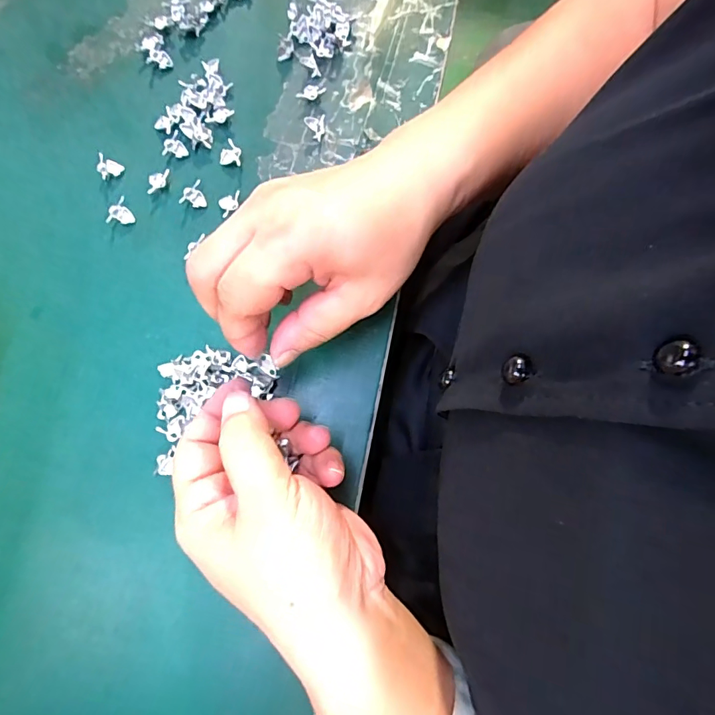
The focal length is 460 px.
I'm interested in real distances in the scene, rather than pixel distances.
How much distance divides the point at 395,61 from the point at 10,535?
35.8cm

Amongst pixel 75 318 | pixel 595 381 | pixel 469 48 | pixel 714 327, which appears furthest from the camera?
pixel 469 48

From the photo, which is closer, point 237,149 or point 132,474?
point 132,474

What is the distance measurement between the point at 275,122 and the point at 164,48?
0.089 meters

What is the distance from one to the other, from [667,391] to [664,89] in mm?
112

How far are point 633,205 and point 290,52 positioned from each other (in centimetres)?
24.6

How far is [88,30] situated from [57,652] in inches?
14.70

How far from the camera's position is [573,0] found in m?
0.246

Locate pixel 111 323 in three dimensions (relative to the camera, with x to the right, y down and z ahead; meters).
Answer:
(-0.142, -0.020, 0.265)

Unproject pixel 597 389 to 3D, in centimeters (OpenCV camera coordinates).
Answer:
(6.9, 0.9, 13.1)

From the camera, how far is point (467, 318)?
188 millimetres

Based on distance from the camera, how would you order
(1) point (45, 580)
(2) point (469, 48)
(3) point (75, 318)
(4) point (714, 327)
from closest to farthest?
1. (4) point (714, 327)
2. (1) point (45, 580)
3. (3) point (75, 318)
4. (2) point (469, 48)

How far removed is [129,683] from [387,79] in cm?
37.0

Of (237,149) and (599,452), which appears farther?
(237,149)

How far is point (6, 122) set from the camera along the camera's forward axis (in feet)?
0.940

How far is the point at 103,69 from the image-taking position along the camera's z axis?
29.7 cm

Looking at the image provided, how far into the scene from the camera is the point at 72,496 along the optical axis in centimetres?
24.7

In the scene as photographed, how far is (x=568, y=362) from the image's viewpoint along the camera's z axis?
0.463ft

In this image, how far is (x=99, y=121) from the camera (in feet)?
0.950

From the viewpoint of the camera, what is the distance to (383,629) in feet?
0.576

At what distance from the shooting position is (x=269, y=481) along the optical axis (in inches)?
6.66

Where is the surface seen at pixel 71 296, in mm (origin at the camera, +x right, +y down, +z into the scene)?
(-167, -35, 268)

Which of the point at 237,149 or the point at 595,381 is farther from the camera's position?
the point at 237,149
